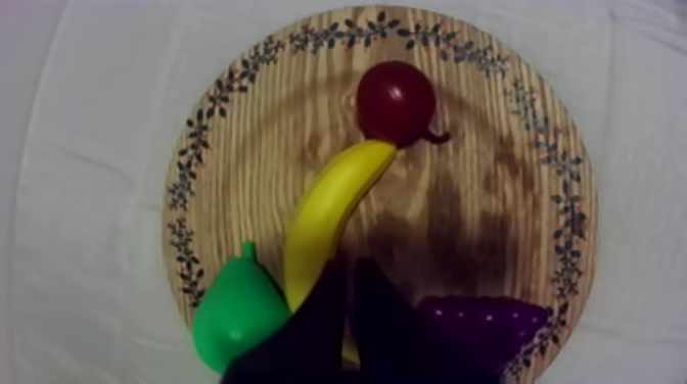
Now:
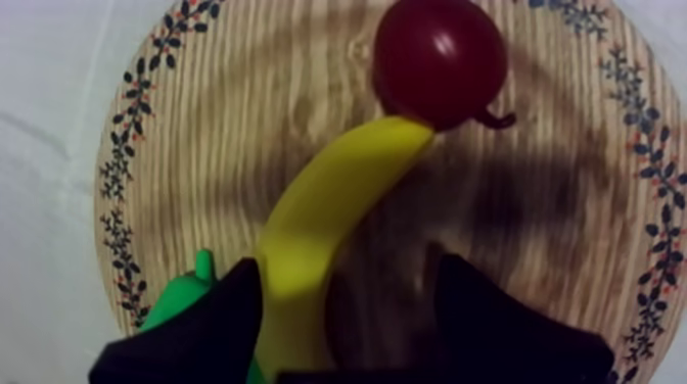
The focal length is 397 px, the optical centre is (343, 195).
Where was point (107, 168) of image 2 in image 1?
[174, 187]
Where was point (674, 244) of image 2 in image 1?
[576, 207]
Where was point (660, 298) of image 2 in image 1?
[574, 248]
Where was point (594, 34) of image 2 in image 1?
[499, 73]
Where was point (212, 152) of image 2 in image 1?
[253, 172]
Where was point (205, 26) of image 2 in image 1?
[246, 87]
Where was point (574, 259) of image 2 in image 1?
[501, 225]
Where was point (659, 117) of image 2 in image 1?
[551, 122]
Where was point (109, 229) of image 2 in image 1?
[175, 232]
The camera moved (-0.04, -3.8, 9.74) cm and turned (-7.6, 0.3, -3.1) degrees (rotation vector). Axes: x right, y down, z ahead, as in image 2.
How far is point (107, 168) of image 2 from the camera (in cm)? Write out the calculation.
Same point in image 1: (174, 187)
Lens distortion: too large to triangulate
Depth by eye ~ 20.1 cm
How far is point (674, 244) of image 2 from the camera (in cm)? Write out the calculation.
Same point in image 1: (576, 207)
Lens distortion: too large to triangulate
Depth by eye ~ 14.0 cm
